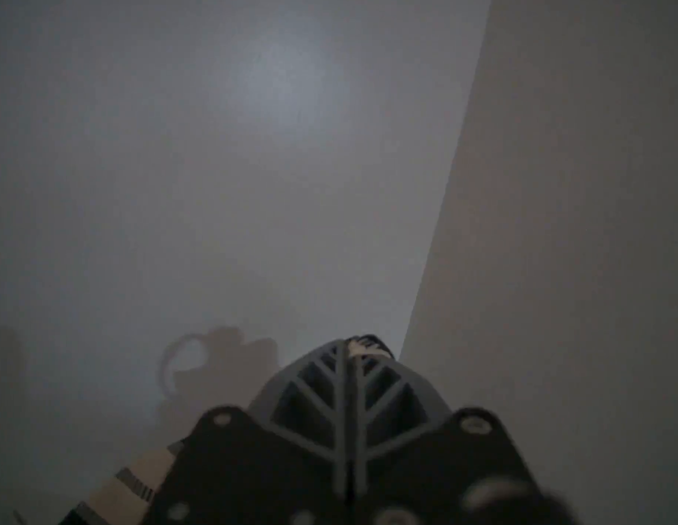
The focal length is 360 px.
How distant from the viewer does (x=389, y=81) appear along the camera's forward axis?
396 millimetres

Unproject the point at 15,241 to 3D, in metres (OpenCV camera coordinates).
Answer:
(-0.360, -0.021, 0.355)

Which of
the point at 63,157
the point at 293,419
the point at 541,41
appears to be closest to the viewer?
the point at 293,419

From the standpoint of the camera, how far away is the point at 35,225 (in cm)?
35.6

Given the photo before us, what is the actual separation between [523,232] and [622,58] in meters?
0.16

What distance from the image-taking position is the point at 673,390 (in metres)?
0.17

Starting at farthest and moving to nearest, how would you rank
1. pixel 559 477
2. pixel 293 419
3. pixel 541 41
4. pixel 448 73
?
pixel 448 73 > pixel 541 41 > pixel 559 477 > pixel 293 419

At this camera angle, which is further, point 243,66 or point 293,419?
point 243,66

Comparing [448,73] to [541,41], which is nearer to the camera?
[541,41]

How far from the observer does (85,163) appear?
35.3 cm

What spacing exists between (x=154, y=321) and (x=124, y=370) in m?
0.08

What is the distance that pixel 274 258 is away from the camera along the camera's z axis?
42.1cm

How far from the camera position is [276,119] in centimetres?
38.3

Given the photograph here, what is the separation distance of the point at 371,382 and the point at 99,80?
41.3cm

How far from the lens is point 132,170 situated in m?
0.37

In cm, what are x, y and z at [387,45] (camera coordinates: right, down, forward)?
(5.4, -24.9, 38.6)

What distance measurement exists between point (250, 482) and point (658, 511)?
24.0 cm

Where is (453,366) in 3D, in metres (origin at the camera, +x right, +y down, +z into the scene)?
(0.120, 0.111, 0.373)

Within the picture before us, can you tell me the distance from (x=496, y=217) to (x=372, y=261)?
0.16 m

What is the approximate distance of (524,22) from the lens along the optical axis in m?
0.34

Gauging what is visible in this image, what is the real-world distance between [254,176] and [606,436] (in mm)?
388

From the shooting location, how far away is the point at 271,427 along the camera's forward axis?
78 millimetres

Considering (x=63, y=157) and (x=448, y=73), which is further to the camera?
(x=448, y=73)
